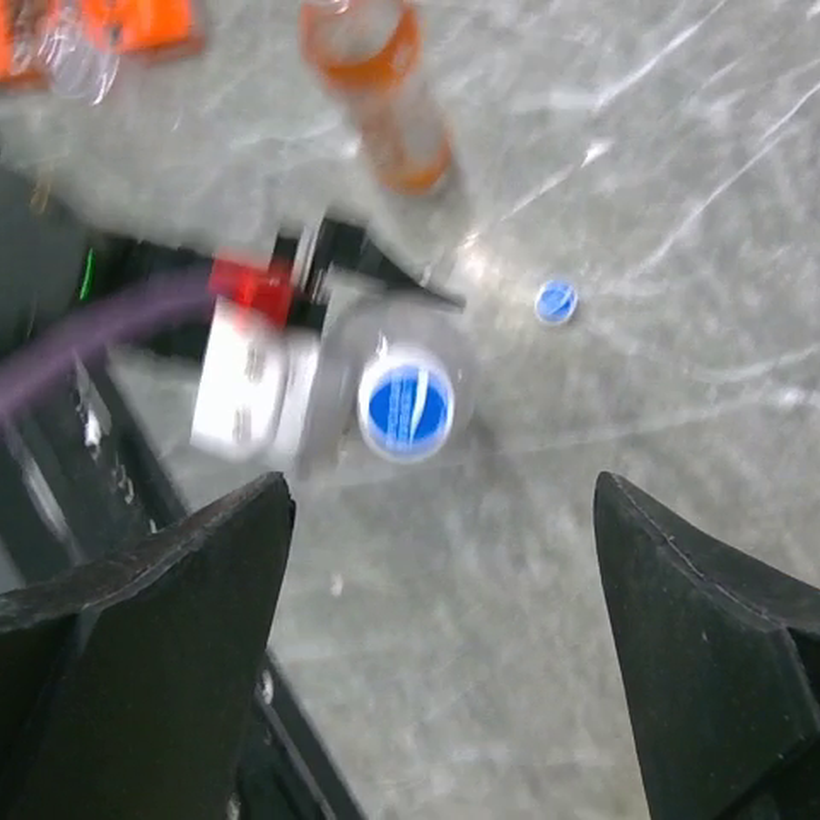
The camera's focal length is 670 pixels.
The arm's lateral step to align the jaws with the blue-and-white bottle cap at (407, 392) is 1.2 cm left.
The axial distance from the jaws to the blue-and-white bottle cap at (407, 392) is 5.2 cm.
